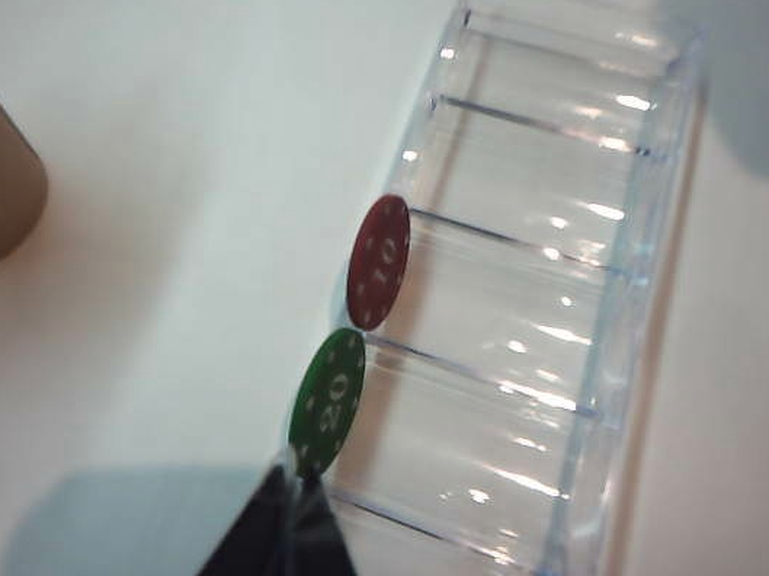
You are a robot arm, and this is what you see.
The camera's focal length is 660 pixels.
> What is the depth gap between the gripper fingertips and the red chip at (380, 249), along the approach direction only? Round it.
3 inches along the approach axis.
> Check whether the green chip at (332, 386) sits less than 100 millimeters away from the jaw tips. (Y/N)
Y
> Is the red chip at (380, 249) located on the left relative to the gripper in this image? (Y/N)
N
